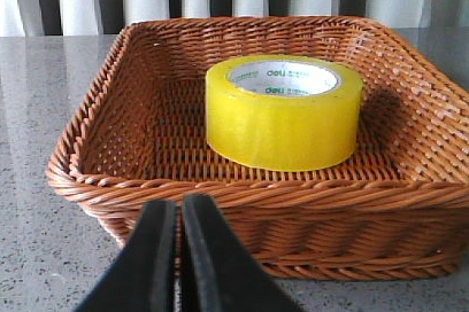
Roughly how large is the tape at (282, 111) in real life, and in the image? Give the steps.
Real span ≈ 10.4 cm
Edge pixels: (206, 112), (358, 112)
Span in pixels = 358 - 206 = 152 px
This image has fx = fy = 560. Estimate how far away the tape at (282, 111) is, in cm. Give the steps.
Distance from the camera = focal length · real span / span in pixels = 560 · 10.4 / 152 = 38.3 cm
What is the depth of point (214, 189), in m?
0.258
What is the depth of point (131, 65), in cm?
46.7
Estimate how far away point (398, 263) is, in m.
0.293
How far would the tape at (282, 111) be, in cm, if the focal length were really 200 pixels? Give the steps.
Distance from the camera = focal length · real span / span in pixels = 200 · 10.4 / 152 = 13.7 cm
